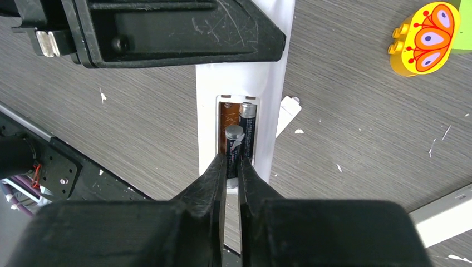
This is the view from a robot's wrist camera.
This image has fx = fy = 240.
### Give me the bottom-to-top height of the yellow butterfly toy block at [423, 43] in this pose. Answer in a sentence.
As it sits, the yellow butterfly toy block at [423, 43] is 3.2 cm tall.

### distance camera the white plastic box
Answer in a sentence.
From the viewpoint of this photo, the white plastic box is 12.7 cm away.

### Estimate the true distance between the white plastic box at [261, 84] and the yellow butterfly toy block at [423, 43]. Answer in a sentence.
Going straight from the white plastic box at [261, 84] to the yellow butterfly toy block at [423, 43] covers 19.5 cm.

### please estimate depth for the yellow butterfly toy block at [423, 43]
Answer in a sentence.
The estimated depth of the yellow butterfly toy block at [423, 43] from the camera is 22.1 cm.

